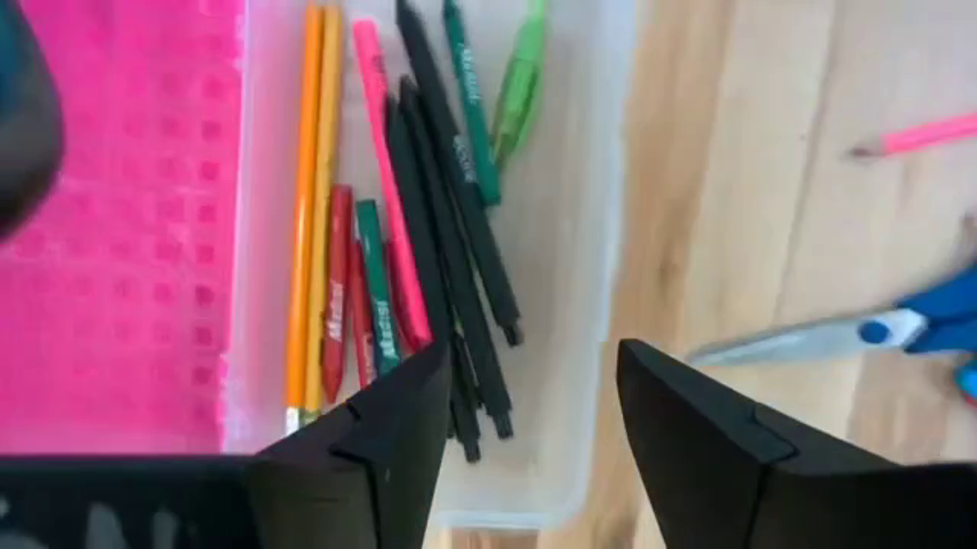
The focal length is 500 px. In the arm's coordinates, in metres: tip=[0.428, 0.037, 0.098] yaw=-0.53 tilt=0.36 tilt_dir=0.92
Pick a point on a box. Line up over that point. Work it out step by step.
Box: pixel (588, 229)
Spot straight below the gripper: (511, 331)
Error right in the picture ≈ 0.034 m
Error up in the picture ≈ 0.041 m
Picture right, in the arm's axes = (cos(yaw), sin(yaw)) = (cos(-0.53), sin(-0.53)) = (0.863, -0.506)
Picture up, in the arm's axes = (-sin(yaw), cos(yaw)) = (0.506, 0.863)
Move = error right × picture right + error up × picture up = 0.034 × (0.863, -0.506) + 0.041 × (0.506, 0.863) = (0.050, 0.018) m
Goal = tip + move = (0.428, 0.037) + (0.050, 0.018) = (0.478, 0.055) m
Length of the move = √(0.050² + 0.018²) = 0.053 m
Lined up before moving (within 0.02 m)? 0.053 ≥ 0.02, so no
